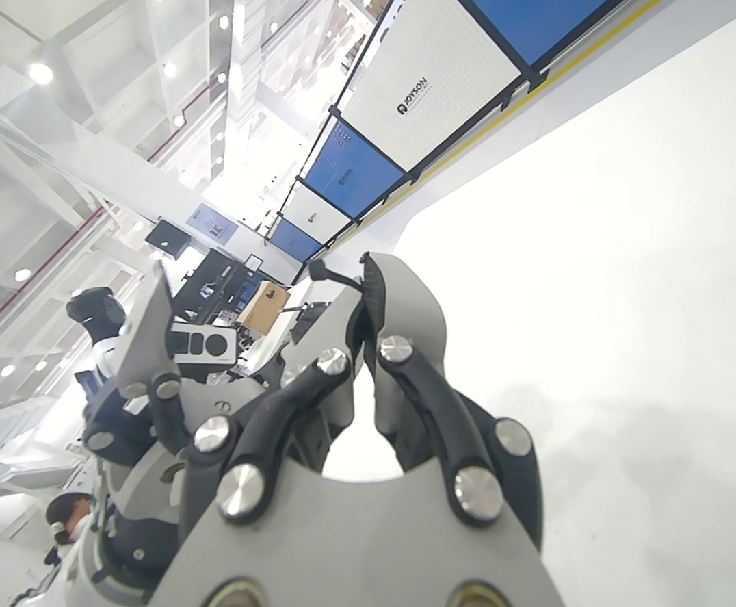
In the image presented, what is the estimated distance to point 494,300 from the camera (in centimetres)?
33.6

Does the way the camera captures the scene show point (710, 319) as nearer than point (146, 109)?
Yes

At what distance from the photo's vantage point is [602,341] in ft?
0.73

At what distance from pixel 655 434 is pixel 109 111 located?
8317 mm

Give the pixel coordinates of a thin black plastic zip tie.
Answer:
[320, 271]

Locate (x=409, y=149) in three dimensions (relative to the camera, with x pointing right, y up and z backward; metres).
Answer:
(0.403, 1.431, -2.725)

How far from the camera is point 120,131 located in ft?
19.47

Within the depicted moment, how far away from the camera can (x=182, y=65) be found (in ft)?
19.78

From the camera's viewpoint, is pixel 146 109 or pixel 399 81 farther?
pixel 146 109

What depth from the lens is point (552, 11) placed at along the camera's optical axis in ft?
5.24

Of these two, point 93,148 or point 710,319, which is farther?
point 93,148

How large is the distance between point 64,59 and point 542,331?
7.53 m

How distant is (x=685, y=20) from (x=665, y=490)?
6.341 ft

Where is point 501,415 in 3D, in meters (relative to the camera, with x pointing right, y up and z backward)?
(0.113, -0.091, -0.261)

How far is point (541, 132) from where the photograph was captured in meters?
1.58

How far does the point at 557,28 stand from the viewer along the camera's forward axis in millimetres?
1655

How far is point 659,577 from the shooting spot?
0.15 meters

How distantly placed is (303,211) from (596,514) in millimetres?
4289
